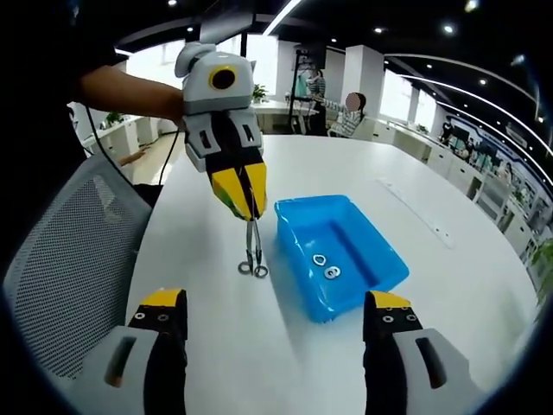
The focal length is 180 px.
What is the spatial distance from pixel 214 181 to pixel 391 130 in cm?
338.8

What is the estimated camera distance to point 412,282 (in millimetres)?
207

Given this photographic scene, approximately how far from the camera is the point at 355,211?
0.851 feet

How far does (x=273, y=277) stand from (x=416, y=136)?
369.9 cm

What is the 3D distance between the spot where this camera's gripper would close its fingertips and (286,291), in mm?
84

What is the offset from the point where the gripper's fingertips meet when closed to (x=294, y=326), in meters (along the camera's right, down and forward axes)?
(0.013, 0.061, 0.041)

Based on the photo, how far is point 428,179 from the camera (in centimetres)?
57.4

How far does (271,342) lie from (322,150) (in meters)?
0.63

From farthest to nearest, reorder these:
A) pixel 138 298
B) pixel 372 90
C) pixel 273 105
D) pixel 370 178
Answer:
pixel 372 90 → pixel 273 105 → pixel 370 178 → pixel 138 298

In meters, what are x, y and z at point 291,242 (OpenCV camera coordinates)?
(0.016, 0.037, 0.215)

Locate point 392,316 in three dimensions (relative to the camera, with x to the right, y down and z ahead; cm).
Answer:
(6.1, 5.6, 7.1)

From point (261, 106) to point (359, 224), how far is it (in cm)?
231.6

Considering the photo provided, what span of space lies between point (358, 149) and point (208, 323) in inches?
32.24

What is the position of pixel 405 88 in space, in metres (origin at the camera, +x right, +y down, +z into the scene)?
(3.820, -3.675, 3.504)

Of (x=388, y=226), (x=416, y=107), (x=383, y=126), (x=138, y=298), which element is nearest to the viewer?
(x=138, y=298)

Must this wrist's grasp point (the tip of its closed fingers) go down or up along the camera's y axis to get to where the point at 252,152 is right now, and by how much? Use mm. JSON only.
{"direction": "up", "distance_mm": 118}

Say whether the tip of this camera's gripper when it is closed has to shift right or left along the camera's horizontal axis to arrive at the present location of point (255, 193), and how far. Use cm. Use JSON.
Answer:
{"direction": "left", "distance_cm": 2.3}

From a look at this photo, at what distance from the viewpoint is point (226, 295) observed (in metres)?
0.19

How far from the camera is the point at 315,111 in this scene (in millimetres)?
2088

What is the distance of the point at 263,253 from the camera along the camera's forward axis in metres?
0.25

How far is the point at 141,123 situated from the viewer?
2.69 metres

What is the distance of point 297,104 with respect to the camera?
1967 millimetres

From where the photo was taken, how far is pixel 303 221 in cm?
28.7

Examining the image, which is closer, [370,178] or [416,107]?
[370,178]

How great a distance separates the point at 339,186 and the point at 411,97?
6219mm

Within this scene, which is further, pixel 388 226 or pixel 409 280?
pixel 388 226

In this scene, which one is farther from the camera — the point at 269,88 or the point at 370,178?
the point at 269,88
